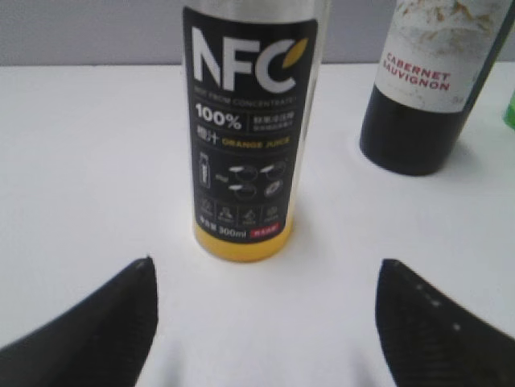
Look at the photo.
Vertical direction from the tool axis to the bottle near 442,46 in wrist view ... up
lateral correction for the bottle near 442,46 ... right by 8.9 cm
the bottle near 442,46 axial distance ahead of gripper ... 11.0 cm
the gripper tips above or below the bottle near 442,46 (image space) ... below
